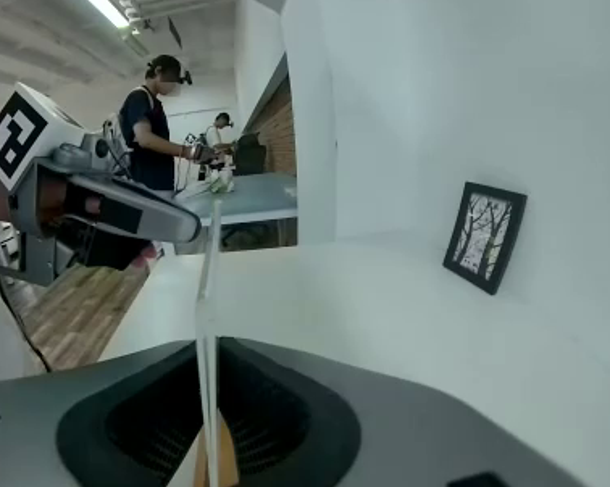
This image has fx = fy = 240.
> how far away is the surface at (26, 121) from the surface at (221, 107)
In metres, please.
about 4.21 m
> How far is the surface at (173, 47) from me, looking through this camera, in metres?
about 2.74 m
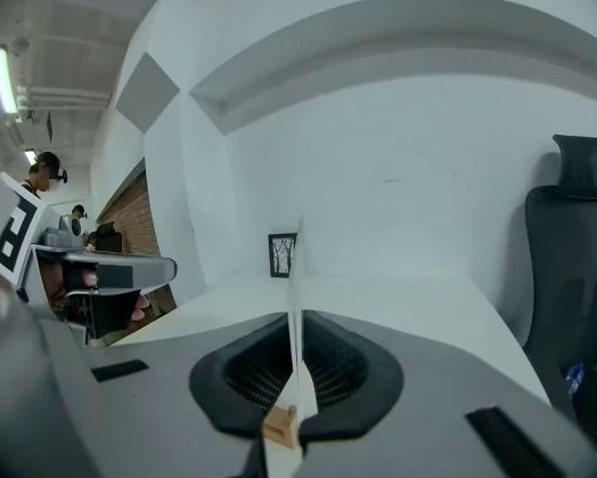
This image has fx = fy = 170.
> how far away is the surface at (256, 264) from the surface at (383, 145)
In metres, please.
about 0.61 m
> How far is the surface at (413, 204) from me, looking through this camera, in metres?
about 0.40 m
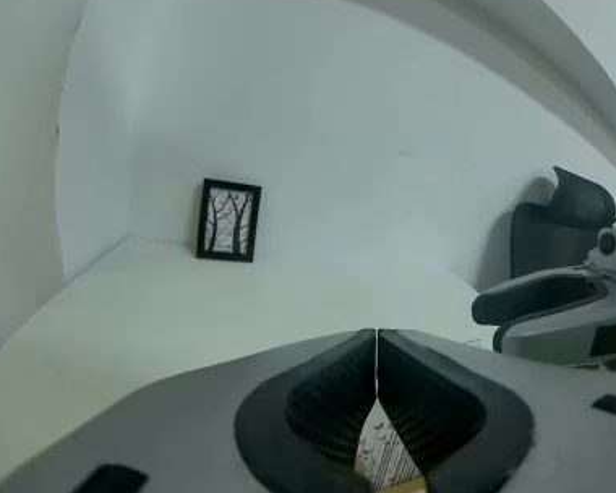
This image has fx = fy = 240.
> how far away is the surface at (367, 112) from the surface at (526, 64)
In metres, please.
about 0.54 m
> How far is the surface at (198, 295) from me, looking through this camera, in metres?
about 0.39 m
